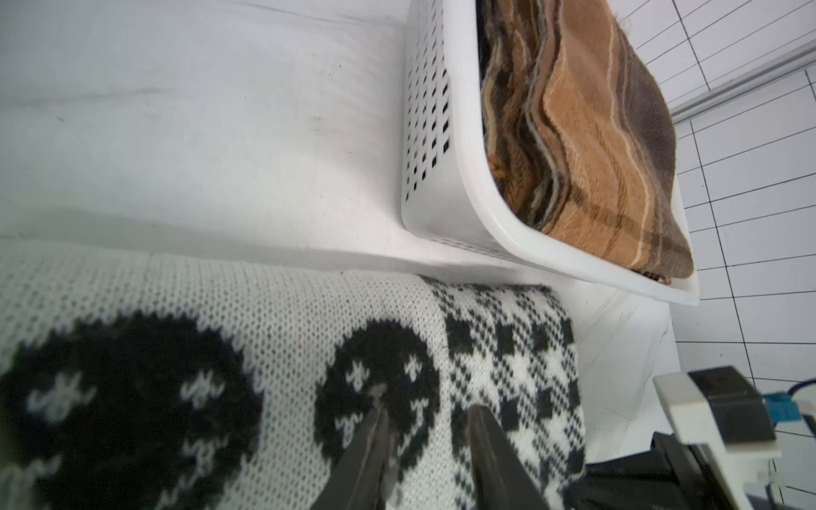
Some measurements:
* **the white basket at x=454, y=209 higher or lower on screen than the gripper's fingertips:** higher
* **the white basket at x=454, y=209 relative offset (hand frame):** right 2.0 centimetres, then up 4.1 centimetres, then forward 7.6 centimetres
